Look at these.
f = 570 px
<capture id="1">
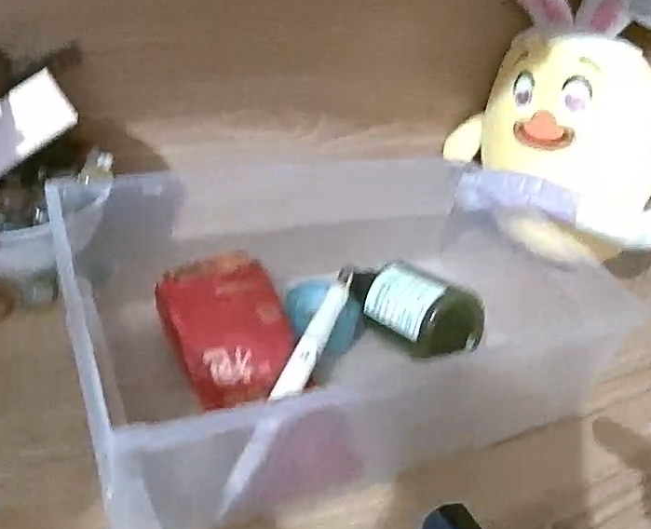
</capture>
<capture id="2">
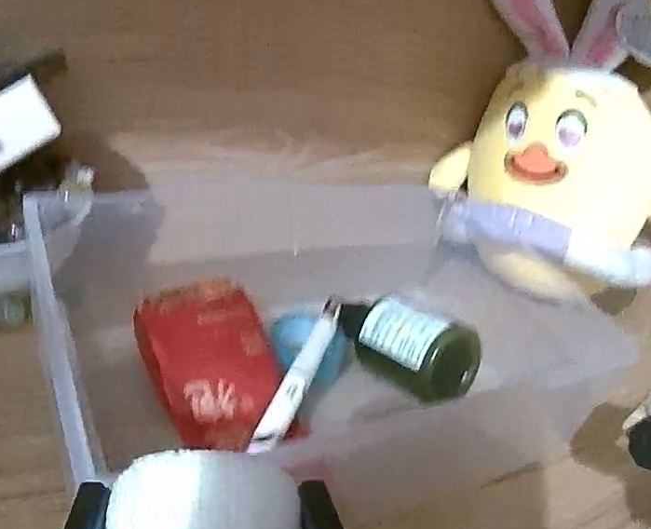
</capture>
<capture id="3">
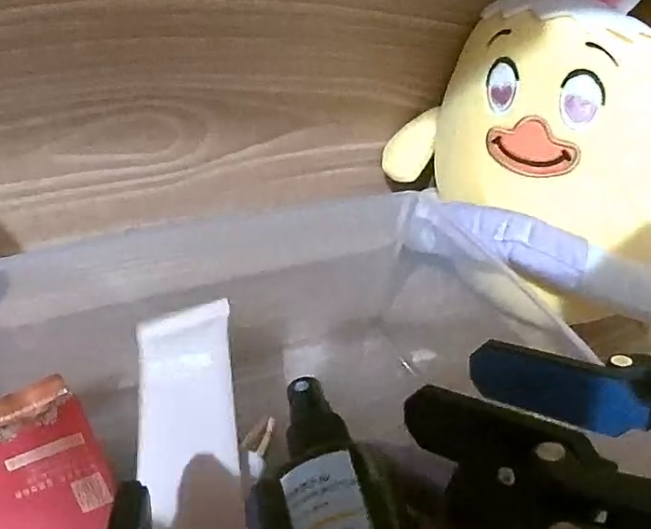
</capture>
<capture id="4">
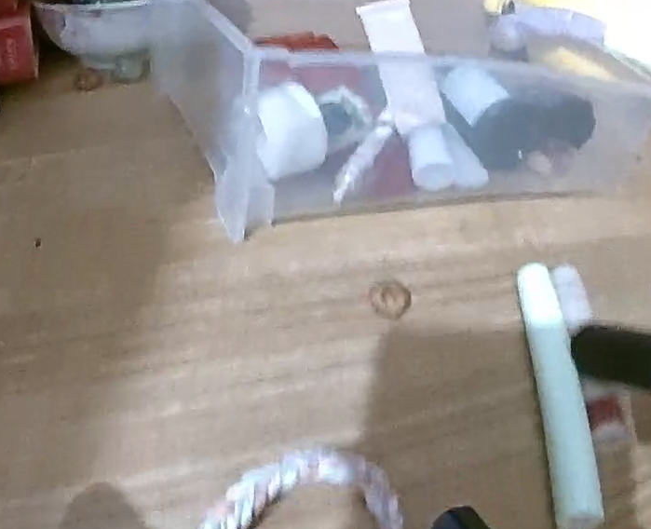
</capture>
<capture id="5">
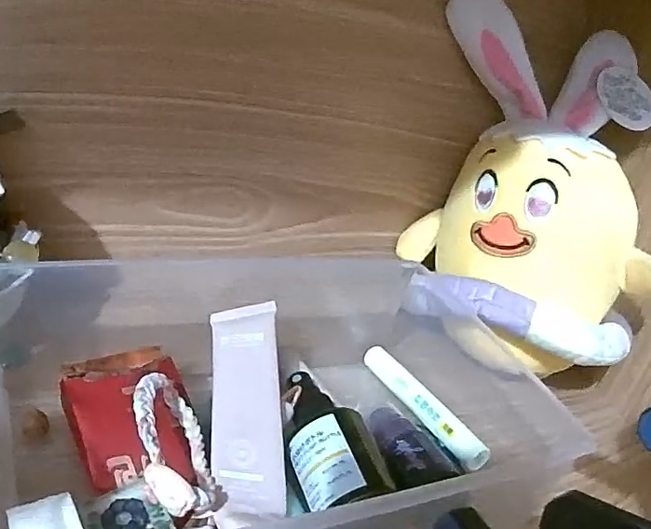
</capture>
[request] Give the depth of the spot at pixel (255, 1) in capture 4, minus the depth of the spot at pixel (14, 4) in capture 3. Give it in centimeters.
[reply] 11.4
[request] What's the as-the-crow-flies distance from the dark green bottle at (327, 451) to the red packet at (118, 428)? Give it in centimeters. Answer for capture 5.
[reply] 9.2
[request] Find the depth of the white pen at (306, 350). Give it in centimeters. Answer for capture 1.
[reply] 25.4
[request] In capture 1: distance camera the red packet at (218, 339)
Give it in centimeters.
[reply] 26.0
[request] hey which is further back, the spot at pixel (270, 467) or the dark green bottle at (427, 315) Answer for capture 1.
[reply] dark green bottle at (427, 315)
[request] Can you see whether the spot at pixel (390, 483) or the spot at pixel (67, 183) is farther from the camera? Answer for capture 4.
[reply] spot at pixel (67, 183)
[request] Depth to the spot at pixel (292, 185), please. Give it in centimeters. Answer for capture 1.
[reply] 31.0
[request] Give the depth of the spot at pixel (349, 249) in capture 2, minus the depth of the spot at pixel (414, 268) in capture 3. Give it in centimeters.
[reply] 8.6
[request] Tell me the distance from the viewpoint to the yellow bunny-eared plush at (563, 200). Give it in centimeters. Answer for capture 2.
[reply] 36.0
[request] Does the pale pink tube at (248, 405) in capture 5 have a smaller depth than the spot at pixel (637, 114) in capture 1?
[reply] Yes
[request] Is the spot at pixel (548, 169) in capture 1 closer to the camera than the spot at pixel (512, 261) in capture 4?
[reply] No
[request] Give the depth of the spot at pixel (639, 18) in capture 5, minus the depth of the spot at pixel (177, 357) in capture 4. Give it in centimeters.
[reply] 21.2
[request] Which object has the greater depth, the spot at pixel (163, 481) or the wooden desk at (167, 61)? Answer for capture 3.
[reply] wooden desk at (167, 61)
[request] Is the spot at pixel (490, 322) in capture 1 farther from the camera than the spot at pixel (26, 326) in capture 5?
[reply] Yes
